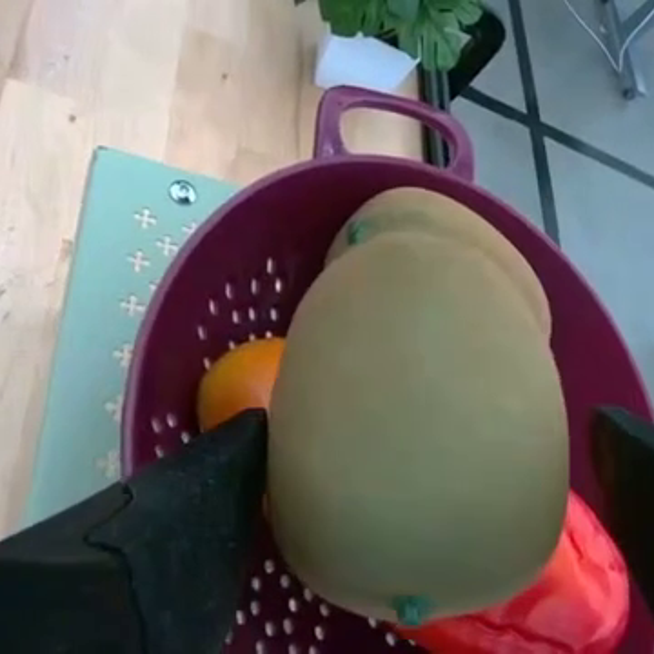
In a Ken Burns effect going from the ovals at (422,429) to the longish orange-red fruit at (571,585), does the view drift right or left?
right
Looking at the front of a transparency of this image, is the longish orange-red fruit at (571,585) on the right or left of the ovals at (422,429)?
right
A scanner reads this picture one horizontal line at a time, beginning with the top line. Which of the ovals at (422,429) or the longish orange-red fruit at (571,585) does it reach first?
the ovals
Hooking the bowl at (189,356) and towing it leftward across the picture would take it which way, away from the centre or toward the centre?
away from the centre
